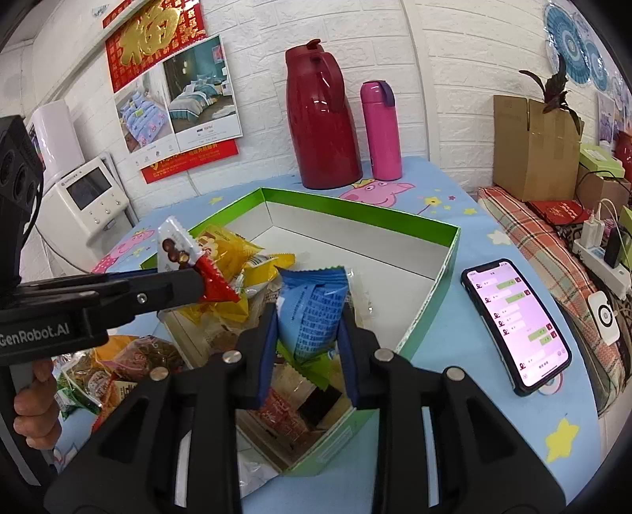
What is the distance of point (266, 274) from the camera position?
0.804 ft

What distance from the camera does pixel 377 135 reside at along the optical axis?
407 mm

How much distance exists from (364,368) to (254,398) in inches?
1.49

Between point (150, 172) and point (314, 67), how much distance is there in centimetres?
57.6

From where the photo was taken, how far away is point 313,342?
102 mm

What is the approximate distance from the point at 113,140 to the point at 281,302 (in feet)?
2.848

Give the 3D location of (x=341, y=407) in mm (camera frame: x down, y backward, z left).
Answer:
(98, -126, -23)

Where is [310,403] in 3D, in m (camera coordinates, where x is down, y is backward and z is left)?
(0.094, -0.126, -0.003)

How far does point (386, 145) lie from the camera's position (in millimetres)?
411

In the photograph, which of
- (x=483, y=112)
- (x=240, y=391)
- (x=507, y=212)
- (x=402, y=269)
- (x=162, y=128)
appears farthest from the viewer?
(x=162, y=128)

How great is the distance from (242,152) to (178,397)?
61.7 cm

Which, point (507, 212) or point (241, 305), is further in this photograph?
point (507, 212)

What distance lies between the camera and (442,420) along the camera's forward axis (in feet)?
0.171

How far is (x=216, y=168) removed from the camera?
618 millimetres

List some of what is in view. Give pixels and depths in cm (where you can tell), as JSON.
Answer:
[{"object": "blue snack packet", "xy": [314, 312], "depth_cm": 10.1}, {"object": "phone", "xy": [516, 324]}, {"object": "blue tabletop", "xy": [503, 419]}]

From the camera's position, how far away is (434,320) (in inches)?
7.37

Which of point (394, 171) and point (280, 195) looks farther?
point (394, 171)

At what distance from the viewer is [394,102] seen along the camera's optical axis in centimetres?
34.1
